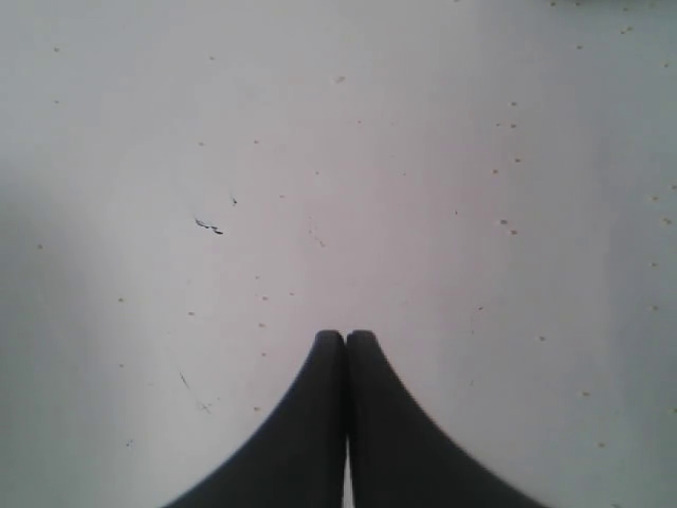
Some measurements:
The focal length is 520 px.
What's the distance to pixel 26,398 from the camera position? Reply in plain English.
Looks like 0.235 m.
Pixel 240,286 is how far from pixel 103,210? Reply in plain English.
About 0.075 m.
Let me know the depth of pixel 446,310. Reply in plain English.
Pixel 446,310 sits about 0.236 m away.
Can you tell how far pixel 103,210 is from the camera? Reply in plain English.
Roughly 0.247 m from the viewpoint.
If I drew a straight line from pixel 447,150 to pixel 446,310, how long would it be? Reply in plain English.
Best guess: 0.075 m.
